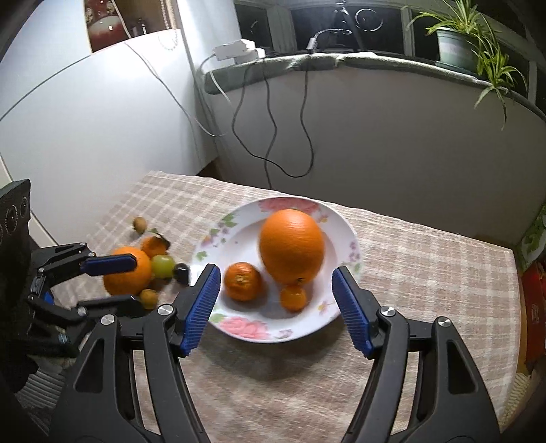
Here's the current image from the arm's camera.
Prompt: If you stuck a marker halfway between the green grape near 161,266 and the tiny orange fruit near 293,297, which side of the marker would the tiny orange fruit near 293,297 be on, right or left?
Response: Right

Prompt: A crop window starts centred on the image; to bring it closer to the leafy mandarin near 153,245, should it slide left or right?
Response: Left

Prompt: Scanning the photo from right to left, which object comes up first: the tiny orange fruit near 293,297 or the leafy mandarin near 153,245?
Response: The tiny orange fruit

